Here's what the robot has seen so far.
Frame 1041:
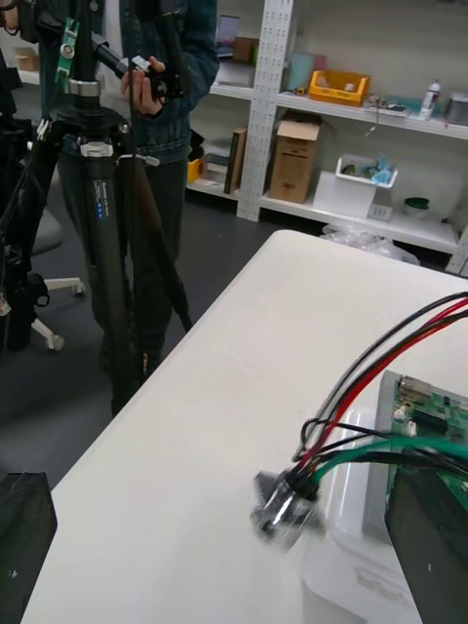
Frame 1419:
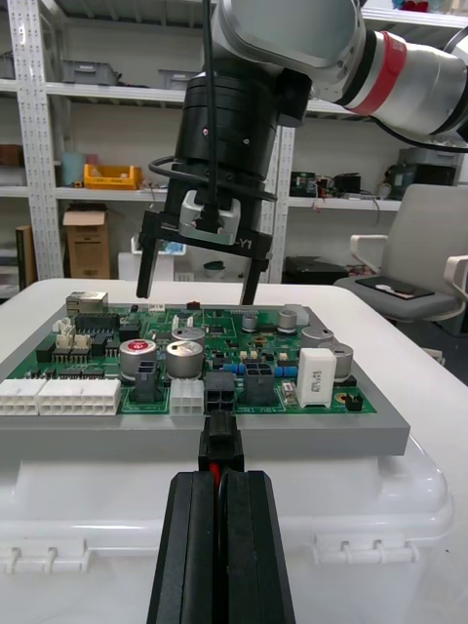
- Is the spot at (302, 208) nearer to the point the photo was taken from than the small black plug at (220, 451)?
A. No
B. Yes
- A
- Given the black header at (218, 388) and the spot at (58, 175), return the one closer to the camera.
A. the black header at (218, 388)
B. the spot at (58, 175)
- A
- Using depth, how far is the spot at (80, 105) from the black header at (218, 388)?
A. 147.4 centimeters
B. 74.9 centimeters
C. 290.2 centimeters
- C
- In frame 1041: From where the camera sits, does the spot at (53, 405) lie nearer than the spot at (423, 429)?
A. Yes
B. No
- B
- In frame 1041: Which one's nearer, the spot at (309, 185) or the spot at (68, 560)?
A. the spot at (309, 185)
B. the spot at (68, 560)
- B
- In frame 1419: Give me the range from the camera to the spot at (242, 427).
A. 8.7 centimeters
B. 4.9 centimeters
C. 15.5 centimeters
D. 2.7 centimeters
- C
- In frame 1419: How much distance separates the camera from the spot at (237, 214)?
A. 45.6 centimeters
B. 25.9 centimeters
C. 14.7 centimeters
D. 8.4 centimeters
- B
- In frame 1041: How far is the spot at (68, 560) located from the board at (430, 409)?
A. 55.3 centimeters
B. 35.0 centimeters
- B
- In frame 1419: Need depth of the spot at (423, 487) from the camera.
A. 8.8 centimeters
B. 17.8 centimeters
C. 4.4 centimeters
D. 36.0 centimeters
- B
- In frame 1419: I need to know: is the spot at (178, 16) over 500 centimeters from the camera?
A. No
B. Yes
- A
